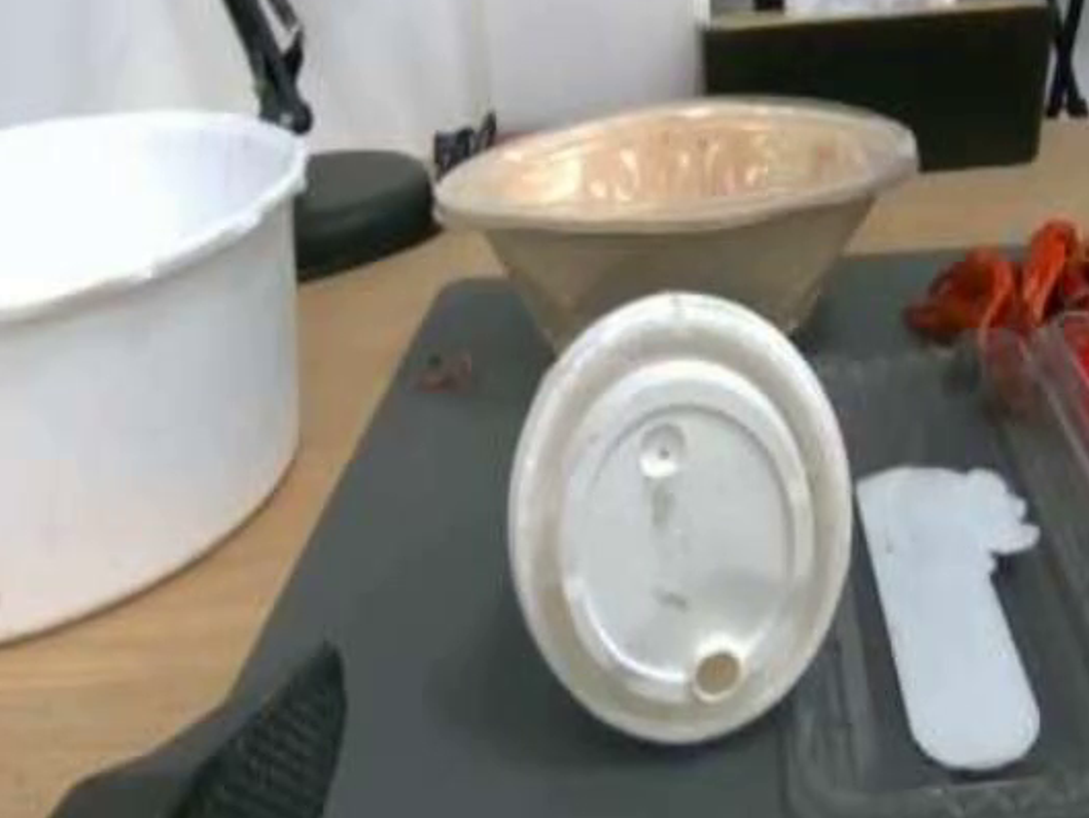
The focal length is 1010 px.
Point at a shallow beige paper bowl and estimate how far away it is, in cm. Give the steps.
Position in the image: (645, 225)
Edges: (486, 233), (870, 206)
Apparent span = √((870 - 486)² + (233 - 206)²) = 385 px
Real span ≈ 16.1 cm
Distance = focal length · real span / apparent span = 1010 · 16.1 / 385 = 42.2 cm
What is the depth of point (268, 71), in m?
0.613
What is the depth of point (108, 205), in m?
0.462
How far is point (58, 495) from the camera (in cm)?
32.4
